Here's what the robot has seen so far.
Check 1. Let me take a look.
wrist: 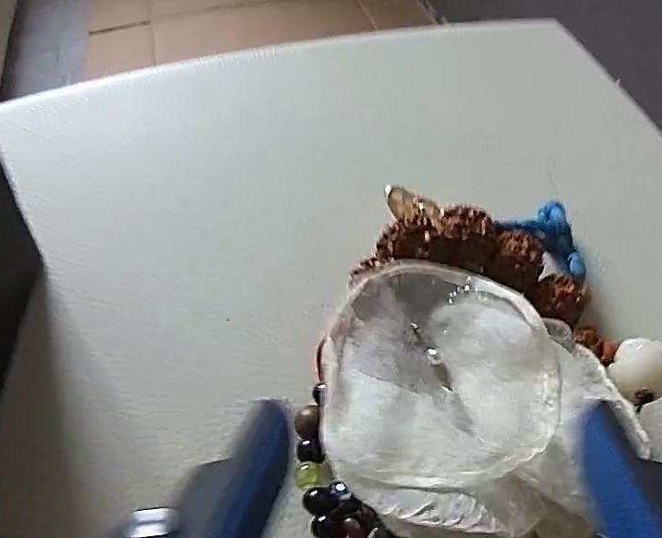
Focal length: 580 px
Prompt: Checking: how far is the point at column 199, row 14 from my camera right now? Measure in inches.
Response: Around 40.0in.

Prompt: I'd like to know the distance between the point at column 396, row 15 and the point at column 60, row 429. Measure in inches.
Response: Around 42.7in.

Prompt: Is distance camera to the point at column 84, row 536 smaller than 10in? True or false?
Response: True.

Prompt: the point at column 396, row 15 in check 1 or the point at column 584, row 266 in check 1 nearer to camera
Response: The point at column 584, row 266 in check 1.

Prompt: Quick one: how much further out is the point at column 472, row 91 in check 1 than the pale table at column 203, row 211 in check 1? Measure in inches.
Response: Around 1.8in.

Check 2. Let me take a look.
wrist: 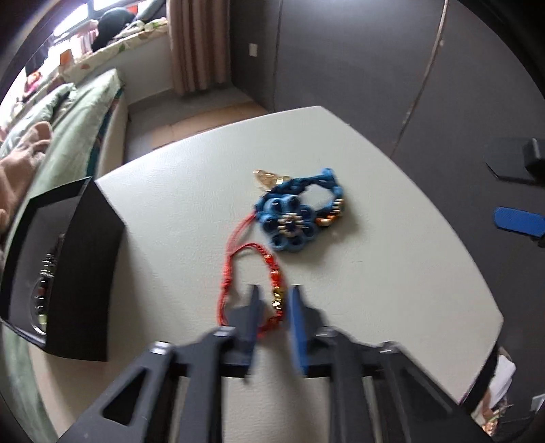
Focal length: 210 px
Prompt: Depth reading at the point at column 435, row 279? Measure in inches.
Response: Around 5.1in.

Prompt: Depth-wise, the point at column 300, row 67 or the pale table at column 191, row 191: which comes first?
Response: The pale table at column 191, row 191.

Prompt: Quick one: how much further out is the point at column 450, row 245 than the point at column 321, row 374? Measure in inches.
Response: Around 3.0in.

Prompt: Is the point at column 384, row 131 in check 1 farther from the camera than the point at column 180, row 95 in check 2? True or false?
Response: False.

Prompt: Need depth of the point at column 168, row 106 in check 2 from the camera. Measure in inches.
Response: Around 44.4in.

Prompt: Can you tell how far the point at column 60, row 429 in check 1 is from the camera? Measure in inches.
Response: Around 5.8in.

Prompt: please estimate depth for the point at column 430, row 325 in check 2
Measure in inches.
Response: Around 4.4in.

